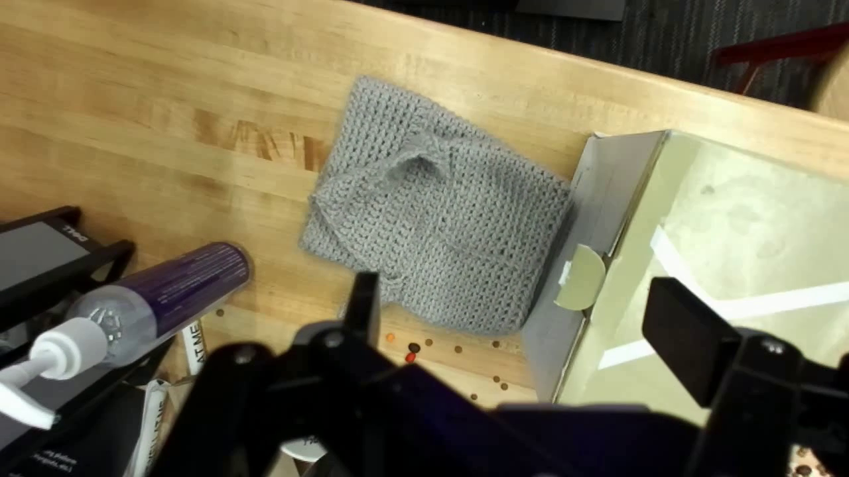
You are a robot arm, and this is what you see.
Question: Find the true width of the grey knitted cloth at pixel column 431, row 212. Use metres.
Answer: Approximately 0.183 m.

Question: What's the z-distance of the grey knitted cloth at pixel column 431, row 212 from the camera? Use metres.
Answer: Approximately 0.366 m.

